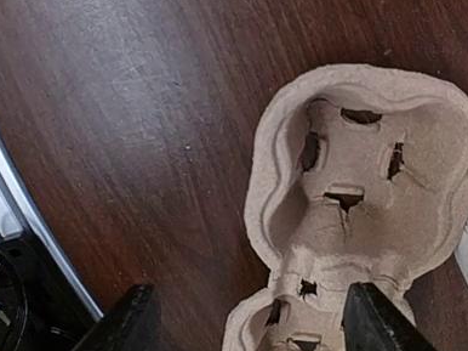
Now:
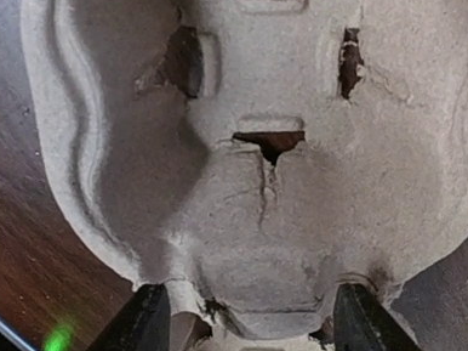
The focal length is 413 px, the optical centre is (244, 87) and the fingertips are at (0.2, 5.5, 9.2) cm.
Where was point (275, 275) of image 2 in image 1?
[352, 269]
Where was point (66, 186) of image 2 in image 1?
[258, 216]
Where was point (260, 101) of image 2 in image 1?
[343, 176]
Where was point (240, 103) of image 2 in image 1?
[332, 176]
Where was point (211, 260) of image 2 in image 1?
[319, 260]
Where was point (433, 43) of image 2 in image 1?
[442, 161]
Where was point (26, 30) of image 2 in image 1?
[262, 138]
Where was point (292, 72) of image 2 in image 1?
[364, 162]
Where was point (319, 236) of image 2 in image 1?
[373, 251]
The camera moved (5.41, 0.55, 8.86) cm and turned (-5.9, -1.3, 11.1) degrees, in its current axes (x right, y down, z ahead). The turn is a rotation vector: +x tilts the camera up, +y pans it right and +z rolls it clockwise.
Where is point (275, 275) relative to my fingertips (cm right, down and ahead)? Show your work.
Same point in image 1: (352, 269)
Lens distortion: too large to triangulate
Depth by eye ≈ 9.0 cm
Right of the camera ≈ 0.7 cm
Down from the camera ≈ 4.4 cm
Offset = (right, down, depth) − fingertips = (0.7, 4.4, 9.0) − (0.2, 5.5, 9.2) = (0.5, -1.1, -0.2) cm
Is that point where the fingertips would close? yes
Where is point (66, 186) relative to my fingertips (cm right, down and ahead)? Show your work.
Same point in image 1: (258, 216)
Lens distortion: too large to triangulate
Depth by eye ≈ 8.3 cm
Right of the camera ≈ -3.9 cm
Down from the camera ≈ 2.2 cm
Offset = (right, down, depth) − fingertips = (-3.9, 2.2, 8.3) − (0.2, 5.5, 9.2) = (-4.1, -3.3, -0.9) cm
Is that point where the fingertips would close? no
